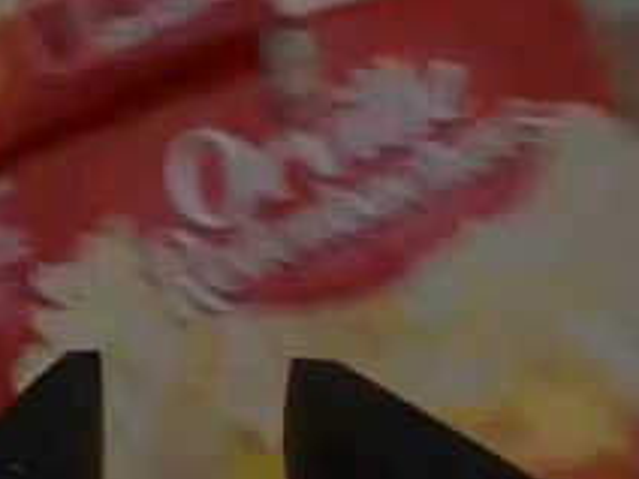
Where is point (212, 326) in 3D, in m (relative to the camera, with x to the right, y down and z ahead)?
(-0.019, 0.015, 0.168)

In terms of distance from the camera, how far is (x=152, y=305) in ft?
0.551

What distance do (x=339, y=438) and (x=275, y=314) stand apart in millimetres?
81

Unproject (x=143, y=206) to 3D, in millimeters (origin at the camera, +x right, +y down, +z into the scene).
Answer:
(-32, -6, 171)

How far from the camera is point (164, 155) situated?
174 millimetres

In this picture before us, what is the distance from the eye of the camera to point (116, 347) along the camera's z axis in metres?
0.166

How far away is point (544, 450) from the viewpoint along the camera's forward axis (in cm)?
16.5

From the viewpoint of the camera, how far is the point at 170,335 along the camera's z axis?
167 mm

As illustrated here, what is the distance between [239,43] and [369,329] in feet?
0.184

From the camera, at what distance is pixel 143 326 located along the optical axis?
16.7cm

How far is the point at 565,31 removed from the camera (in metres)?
0.182

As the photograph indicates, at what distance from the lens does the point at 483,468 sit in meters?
0.081

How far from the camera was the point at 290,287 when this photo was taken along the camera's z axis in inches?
6.67

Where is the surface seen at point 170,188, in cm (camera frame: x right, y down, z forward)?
(-2.7, -0.9, 17.2)
